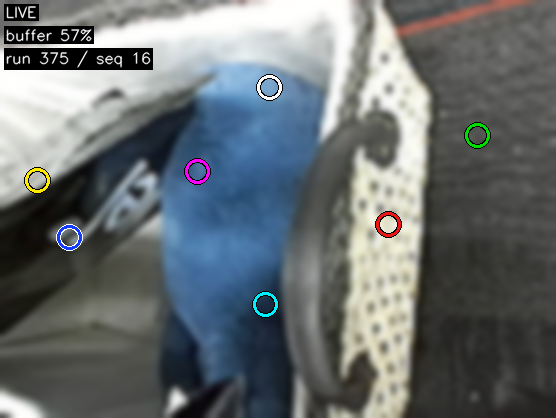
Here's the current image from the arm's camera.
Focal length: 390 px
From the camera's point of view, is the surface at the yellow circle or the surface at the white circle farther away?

Given the surface at the white circle and the surface at the yellow circle, the farther one from the lens is the surface at the white circle.

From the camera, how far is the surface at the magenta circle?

From the lens, the surface at the magenta circle is about 0.256 m away.

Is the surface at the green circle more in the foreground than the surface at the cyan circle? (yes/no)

no

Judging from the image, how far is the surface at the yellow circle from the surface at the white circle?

The surface at the yellow circle and the surface at the white circle are 0.151 m apart.

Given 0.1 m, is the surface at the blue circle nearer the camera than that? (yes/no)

no

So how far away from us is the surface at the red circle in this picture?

In this image, the depth of the surface at the red circle is roughly 0.249 m.

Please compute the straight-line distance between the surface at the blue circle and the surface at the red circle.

A string stretched from the surface at the blue circle to the surface at the red circle would measure 0.200 m.

